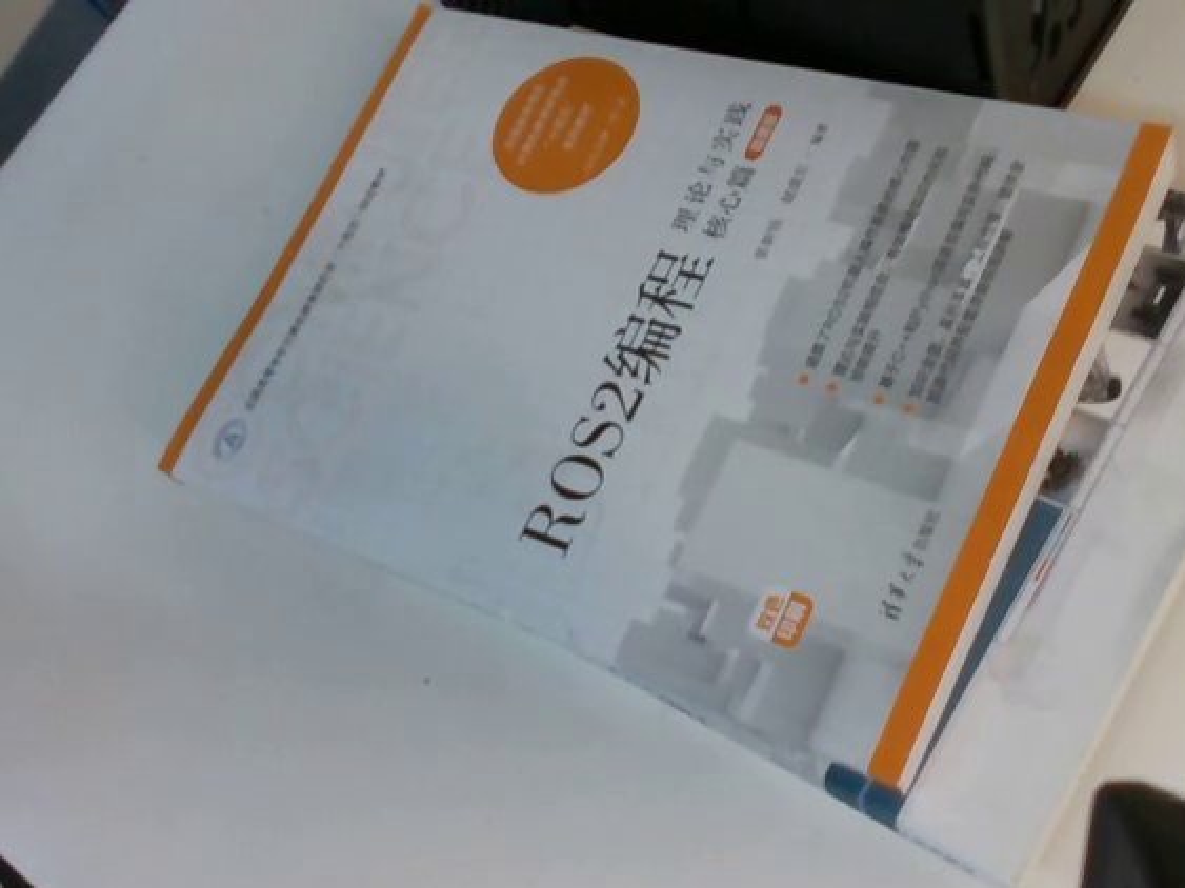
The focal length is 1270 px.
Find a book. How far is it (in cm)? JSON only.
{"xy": [676, 356], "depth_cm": 36.5}
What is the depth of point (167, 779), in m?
0.423
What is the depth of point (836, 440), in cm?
33.9
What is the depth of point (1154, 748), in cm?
32.6
